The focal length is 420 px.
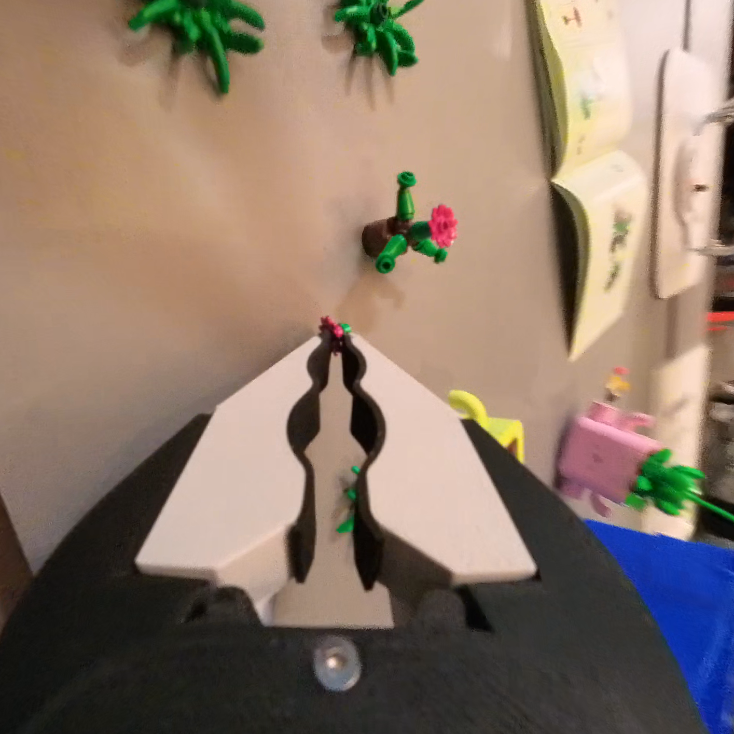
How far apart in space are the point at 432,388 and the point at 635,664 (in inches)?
6.59

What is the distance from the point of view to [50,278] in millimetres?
107

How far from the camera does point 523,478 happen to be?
8.2cm

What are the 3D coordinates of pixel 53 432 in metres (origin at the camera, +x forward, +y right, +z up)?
(0.109, -0.087, -0.018)

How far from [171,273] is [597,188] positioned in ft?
0.927

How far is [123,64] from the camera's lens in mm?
115

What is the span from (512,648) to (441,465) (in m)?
0.035

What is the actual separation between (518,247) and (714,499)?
5301 mm

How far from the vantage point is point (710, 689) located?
0.352 metres

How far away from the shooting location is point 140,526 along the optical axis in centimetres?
6.7

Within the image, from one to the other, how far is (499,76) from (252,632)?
0.277 metres

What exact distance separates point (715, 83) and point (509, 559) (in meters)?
0.676

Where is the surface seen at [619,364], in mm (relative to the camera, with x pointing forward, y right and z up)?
(401, 229, 1)

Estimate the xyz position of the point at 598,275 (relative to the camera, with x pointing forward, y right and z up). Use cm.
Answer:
(30.9, 16.1, 6.4)

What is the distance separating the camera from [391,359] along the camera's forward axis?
0.651 ft

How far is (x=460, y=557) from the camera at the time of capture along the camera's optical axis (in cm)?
6.6

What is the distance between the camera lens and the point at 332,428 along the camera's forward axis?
0.580 ft

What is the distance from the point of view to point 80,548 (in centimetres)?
6.3
